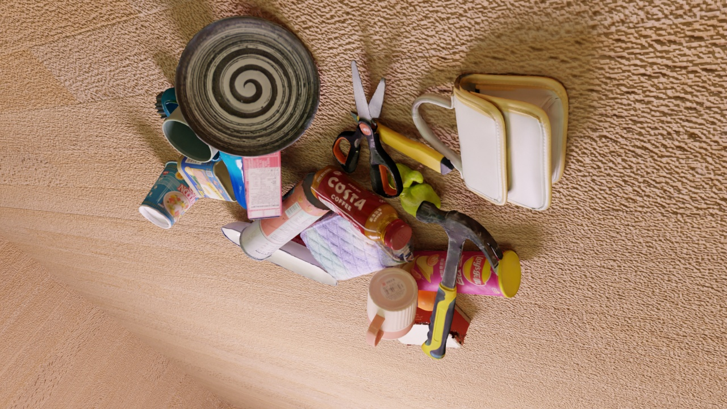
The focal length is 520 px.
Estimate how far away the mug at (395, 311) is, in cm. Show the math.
Opposite edges: (394, 267), (390, 339)
Physical span ≈ 11.8 cm
Apparent span = √((394 − 390)² + (339 − 267)²) = 72 px
Depth = focal length × physical span / apparent span = 520 × 11.8 / 72 = 85.2 cm
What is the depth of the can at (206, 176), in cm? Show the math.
Opposite edges: (180, 157), (235, 201)
Physical span ≈ 12.9 cm
Apparent span = √((235 − 180)² + (201 − 157)²) = 70 px
Depth = focal length × physical span / apparent span = 520 × 12.9 / 70 = 95.8 cm
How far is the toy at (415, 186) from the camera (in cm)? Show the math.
Opposite edges: (415, 170), (415, 216)
Physical span ≈ 6.8 cm
Apparent span = 216 − 170 = 46 px
Depth = focal length × physical span / apparent span = 520 × 6.8 / 46 = 76.9 cm
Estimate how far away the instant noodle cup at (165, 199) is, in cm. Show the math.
Opposite edges: (176, 161), (143, 216)
Physical span ≈ 12.8 cm
Apparent span = √((176 − 143)² + (216 − 161)²) = 64 px
Depth = focal length × physical span / apparent span = 520 × 12.8 / 64 = 104.0 cm
